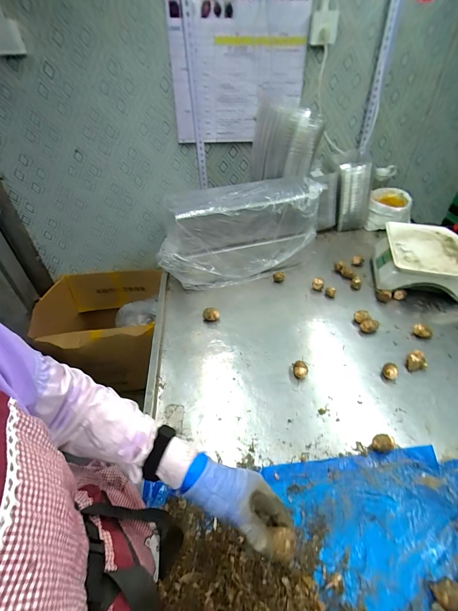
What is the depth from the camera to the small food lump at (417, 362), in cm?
71.4
